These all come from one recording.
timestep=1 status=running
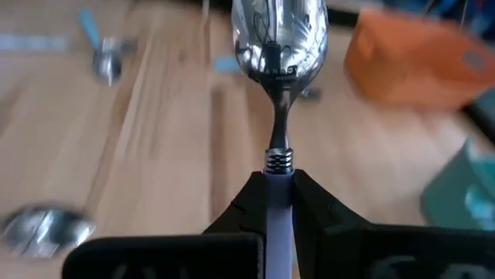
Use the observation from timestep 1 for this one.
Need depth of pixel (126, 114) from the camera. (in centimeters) 26.3
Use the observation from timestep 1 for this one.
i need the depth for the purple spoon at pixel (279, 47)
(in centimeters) 9.2
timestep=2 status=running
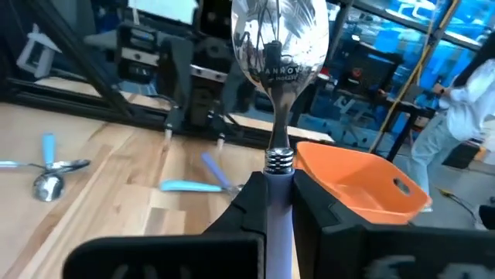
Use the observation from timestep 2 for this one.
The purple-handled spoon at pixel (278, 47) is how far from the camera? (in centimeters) 9.3
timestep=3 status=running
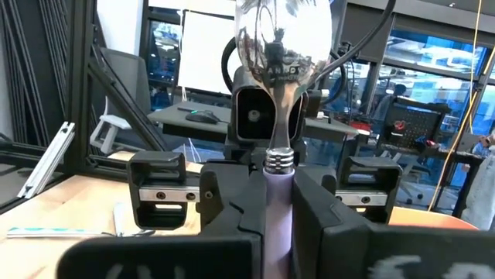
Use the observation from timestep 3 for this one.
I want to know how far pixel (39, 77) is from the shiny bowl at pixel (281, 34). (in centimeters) 277.8
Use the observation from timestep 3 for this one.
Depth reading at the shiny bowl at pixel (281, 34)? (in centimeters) 8.7
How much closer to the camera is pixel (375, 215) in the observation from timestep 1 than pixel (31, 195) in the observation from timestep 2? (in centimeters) 4.1
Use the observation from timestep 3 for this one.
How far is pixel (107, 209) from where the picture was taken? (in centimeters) 41.5
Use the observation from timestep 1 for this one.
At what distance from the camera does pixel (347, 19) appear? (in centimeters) 52.1
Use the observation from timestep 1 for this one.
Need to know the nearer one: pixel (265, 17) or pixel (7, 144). pixel (265, 17)
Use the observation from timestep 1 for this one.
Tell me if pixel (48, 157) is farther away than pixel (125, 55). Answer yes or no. no
